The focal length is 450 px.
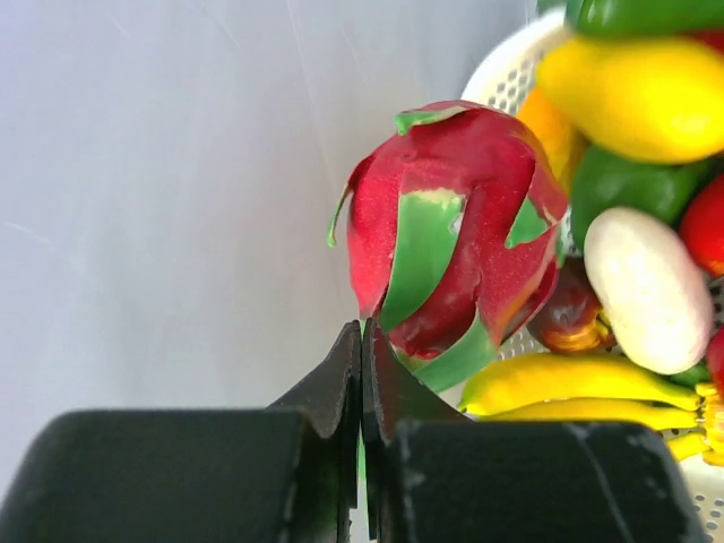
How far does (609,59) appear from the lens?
0.240m

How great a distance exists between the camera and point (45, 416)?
197 mm

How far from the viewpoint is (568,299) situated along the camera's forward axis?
12.32 inches

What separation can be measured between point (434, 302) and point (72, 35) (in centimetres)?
19.6

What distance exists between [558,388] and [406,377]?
28.8 cm

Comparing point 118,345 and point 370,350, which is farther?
point 118,345

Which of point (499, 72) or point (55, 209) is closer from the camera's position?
point (55, 209)

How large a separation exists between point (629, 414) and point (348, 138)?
28.3cm

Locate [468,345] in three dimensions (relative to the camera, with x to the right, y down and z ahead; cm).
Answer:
(3.3, 2.4, 14.8)

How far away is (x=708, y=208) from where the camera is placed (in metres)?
0.247

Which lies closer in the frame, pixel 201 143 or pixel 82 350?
pixel 82 350

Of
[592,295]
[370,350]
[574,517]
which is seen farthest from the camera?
[592,295]

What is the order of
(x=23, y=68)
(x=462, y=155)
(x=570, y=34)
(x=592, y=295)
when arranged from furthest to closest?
(x=592, y=295) → (x=570, y=34) → (x=23, y=68) → (x=462, y=155)

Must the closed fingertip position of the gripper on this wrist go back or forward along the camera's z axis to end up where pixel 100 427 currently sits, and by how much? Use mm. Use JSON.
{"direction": "back", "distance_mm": 116}

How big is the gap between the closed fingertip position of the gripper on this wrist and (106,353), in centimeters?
13.9

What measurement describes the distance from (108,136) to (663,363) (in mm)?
337

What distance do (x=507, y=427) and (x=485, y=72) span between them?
34.2cm

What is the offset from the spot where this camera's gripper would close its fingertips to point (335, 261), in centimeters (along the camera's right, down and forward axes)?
(-2.0, -2.6, 14.1)

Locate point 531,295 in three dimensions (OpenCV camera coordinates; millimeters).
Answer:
(57, 8, 155)

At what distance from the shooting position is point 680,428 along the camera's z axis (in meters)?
0.307

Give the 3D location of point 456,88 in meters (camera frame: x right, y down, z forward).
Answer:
(0.069, -0.146, 0.349)

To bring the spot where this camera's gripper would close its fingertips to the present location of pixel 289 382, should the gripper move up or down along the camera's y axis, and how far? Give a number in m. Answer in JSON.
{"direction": "down", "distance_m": 0.049}

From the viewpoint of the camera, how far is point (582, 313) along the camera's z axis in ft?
1.014

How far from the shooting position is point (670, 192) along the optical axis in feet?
0.854

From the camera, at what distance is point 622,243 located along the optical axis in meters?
0.249

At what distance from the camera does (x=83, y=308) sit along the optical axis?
203mm

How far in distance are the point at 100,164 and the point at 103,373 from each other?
0.098 m
